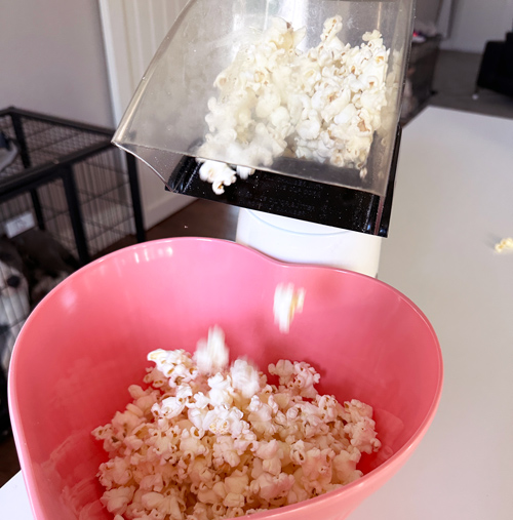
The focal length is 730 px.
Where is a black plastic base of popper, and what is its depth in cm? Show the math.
Position in the image: (296, 196)
Endpoints: (168, 182), (390, 208)
Span in the image = √((390 − 168)² + (208 − 182)²) = 224 px
Physical span ≈ 11.0 cm
Distance = focal length × physical span / span in the image = 730 × 11.0 / 224 = 35.8 cm
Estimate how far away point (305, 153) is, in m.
0.352
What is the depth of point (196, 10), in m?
0.381
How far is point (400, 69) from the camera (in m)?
0.365
